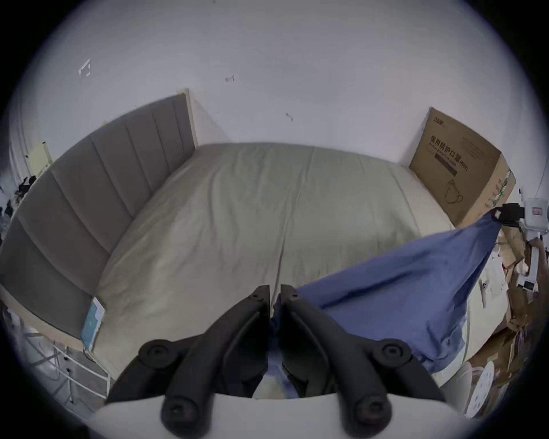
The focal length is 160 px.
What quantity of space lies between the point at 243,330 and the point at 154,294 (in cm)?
38.7

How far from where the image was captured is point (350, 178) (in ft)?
2.147

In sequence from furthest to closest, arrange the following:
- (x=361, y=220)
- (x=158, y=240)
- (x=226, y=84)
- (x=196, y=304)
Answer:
1. (x=226, y=84)
2. (x=361, y=220)
3. (x=158, y=240)
4. (x=196, y=304)

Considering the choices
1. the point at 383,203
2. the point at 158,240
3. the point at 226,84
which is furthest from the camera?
the point at 226,84

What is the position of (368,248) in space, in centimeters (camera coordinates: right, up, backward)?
(26.7, -8.2, -41.3)

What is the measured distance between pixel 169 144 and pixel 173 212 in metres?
0.395

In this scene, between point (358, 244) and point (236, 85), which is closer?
point (358, 244)

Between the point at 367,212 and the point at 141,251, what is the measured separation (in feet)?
2.443

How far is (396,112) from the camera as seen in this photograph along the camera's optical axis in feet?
2.132

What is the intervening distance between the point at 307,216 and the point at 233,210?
232 mm

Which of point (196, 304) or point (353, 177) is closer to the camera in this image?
point (196, 304)

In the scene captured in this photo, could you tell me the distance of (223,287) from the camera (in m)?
0.332

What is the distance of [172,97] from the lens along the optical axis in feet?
1.779

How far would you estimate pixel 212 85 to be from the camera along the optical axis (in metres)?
0.646

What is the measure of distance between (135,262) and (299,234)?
0.490 m

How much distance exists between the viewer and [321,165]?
0.715m

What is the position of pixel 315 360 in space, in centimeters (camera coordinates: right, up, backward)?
(1.8, -6.1, -5.2)

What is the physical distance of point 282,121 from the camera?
80.7cm

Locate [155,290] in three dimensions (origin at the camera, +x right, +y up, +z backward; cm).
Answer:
(-29.1, -17.3, -30.5)

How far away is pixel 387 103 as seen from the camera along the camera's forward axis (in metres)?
0.624

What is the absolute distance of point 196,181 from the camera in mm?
607

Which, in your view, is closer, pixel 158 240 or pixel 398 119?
pixel 158 240

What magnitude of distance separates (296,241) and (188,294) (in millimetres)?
300
